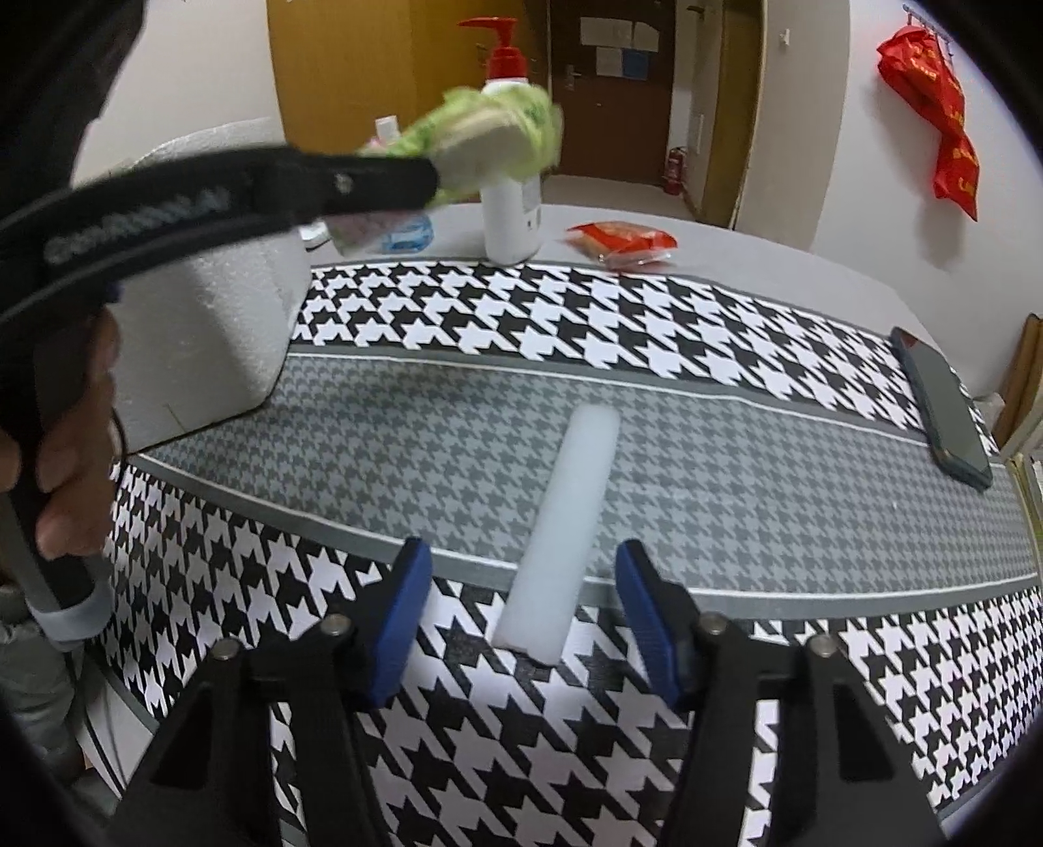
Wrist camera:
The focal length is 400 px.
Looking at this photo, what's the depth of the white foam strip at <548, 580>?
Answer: About 12.7 cm.
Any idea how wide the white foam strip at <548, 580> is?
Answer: 2.2 cm
